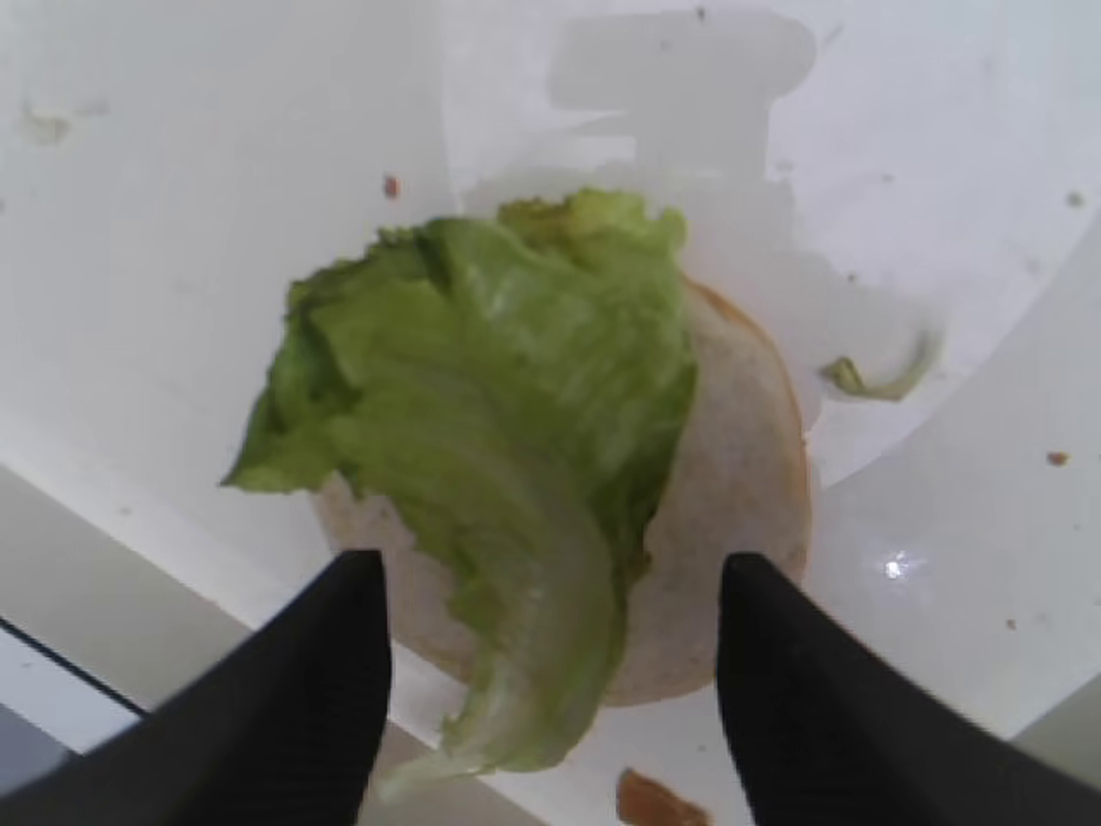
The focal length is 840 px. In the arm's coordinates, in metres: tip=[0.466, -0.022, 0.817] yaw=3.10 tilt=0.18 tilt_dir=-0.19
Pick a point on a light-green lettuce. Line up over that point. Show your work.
Light-green lettuce: at (499, 396)
Spot straight below the gripper: (592, 484)
Gap right in the image ≈ -0.007 m
Gap up in the image ≈ 0.033 m
Image right, in the arm's axes = (cos(yaw), sin(yaw)) = (cos(3.10), sin(3.10)) = (-0.999, 0.042)
Image up, in the arm's axes = (-sin(yaw), cos(yaw)) = (-0.042, -0.999)
Move = gap right × image right + gap up × image up = -0.007 × (-0.999, 0.042) + 0.033 × (-0.042, -0.999) = (0.006, -0.033) m
Goal = tip + move = (0.466, -0.022) + (0.006, -0.033) = (0.472, -0.055) m
Length of the move = √(0.006² + (-0.033)²) = 0.034 m
Lined up to begin with (within 0.02 m)? 0.034 ≥ 0.02, so no
